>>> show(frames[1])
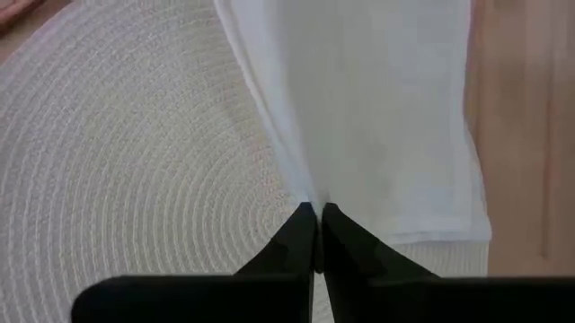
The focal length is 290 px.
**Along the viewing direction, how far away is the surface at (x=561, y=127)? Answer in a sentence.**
The estimated depth of the surface at (x=561, y=127) from the camera is 306 millimeters.

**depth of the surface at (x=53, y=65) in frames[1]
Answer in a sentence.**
The distance between the camera and the surface at (x=53, y=65) in frames[1] comes out to 166 millimeters.

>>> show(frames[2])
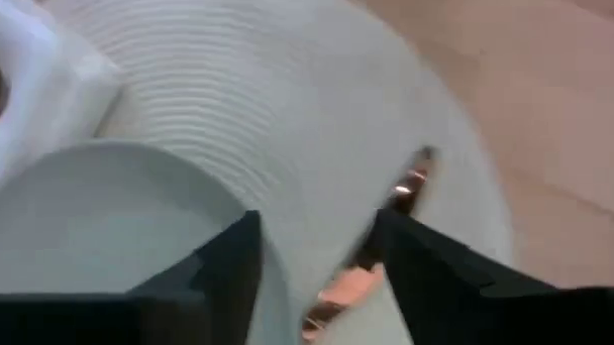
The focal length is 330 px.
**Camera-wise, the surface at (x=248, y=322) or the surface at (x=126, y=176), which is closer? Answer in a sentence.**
Comparing the surface at (x=248, y=322) and the surface at (x=126, y=176), the smaller distance from the camera belongs to the surface at (x=248, y=322).

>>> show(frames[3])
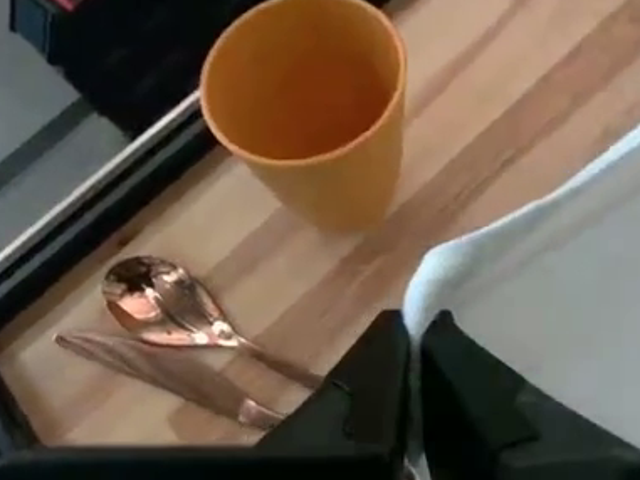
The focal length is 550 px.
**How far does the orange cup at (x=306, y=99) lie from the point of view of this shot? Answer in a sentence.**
Measured from the camera, the orange cup at (x=306, y=99) is 251 millimeters away.

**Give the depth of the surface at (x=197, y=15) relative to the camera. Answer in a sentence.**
The distance from the camera to the surface at (x=197, y=15) is 1160 millimeters.

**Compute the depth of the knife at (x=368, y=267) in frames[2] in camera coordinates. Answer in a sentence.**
The estimated depth of the knife at (x=368, y=267) in frames[2] from the camera is 181 millimeters.

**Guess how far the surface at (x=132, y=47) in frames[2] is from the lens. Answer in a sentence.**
The surface at (x=132, y=47) in frames[2] sits 196 millimeters from the camera.

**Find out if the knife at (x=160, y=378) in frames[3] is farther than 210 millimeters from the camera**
yes

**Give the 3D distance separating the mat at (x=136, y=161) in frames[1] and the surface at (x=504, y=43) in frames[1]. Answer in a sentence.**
As the crow flies, the mat at (x=136, y=161) in frames[1] to the surface at (x=504, y=43) in frames[1] is 347 millimeters.

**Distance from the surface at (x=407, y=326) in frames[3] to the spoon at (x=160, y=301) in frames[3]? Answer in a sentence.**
The actual distance between the spoon at (x=160, y=301) in frames[3] and the surface at (x=407, y=326) in frames[3] is close to 196 millimeters.

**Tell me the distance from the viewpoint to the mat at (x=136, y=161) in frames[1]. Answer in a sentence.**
The distance between the lens and the mat at (x=136, y=161) in frames[1] is 176 millimeters.

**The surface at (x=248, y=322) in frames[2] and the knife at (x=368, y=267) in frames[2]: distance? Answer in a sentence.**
The surface at (x=248, y=322) in frames[2] and the knife at (x=368, y=267) in frames[2] sit about 106 millimeters from each other.

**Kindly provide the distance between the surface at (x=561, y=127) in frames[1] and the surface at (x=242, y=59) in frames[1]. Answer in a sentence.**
The 3D distance between the surface at (x=561, y=127) in frames[1] and the surface at (x=242, y=59) in frames[1] comes to 340 millimeters.

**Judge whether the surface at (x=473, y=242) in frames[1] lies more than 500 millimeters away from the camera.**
no

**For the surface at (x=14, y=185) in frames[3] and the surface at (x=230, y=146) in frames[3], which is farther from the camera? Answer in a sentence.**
Of the surface at (x=14, y=185) in frames[3] and the surface at (x=230, y=146) in frames[3], the camera is farther from the surface at (x=14, y=185) in frames[3].

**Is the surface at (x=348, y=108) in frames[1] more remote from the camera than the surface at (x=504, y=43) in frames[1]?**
no

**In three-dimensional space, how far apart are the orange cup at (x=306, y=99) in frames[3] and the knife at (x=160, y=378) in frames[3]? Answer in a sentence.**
The 3D distance between the orange cup at (x=306, y=99) in frames[3] and the knife at (x=160, y=378) in frames[3] comes to 158 millimeters.

